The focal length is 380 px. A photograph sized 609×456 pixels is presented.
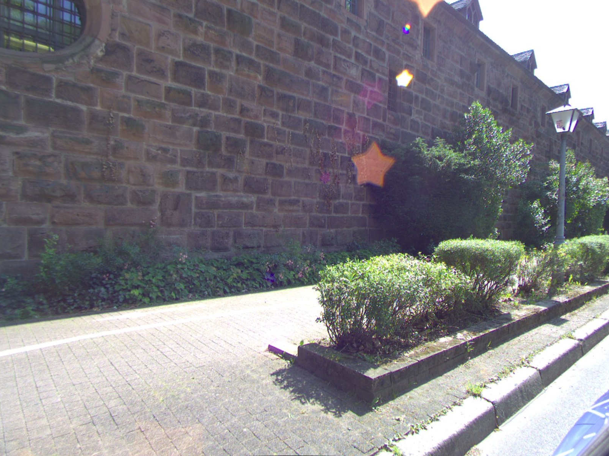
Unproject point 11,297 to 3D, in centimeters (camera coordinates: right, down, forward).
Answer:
(-405, 92, 514)

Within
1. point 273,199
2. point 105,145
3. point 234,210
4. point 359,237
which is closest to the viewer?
point 105,145

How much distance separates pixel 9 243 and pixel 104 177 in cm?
167

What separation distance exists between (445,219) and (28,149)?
10016 mm

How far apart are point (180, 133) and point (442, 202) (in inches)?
302

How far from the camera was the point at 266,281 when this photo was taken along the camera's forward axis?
6.97 meters

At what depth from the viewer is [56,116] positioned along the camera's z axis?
19.3 feet

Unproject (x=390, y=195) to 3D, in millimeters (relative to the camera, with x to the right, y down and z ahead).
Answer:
(2530, -935, 11210)

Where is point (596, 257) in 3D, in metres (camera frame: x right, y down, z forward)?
(5.90, 0.56, 7.80)

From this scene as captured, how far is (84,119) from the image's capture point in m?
6.18

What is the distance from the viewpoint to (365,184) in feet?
36.5

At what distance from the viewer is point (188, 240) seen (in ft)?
24.6

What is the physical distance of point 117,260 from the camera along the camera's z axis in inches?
225

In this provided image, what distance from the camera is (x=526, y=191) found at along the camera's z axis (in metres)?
20.3

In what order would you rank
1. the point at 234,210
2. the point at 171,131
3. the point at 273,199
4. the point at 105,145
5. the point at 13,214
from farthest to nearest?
1. the point at 273,199
2. the point at 234,210
3. the point at 171,131
4. the point at 105,145
5. the point at 13,214

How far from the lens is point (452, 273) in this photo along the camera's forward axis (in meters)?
5.20

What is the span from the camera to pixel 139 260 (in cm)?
642

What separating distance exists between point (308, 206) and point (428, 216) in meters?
3.71

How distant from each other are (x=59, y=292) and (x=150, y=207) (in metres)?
2.30

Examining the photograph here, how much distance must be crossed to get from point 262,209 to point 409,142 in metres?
5.19

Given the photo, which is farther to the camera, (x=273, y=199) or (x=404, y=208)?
(x=404, y=208)

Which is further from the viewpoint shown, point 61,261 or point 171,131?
point 171,131

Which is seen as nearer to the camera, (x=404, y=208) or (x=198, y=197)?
(x=198, y=197)
